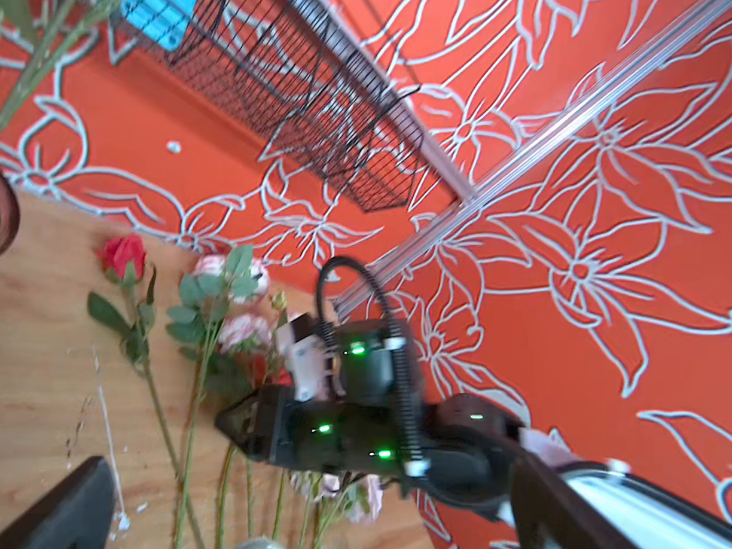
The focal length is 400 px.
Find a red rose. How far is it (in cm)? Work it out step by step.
Position in the image: (122, 250)
Edges: (102, 263), (145, 253)
Size in the image = sqrt((145 - 102)^2 + (263 - 253)^2) = 44 px
Physical size: about 5.3 cm
Distance from the camera = focal length * physical size / size in the image = 400 * 5.3 / 44 = 48.2 cm
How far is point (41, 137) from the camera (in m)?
0.494
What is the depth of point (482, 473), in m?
0.297
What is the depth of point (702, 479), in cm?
56.6
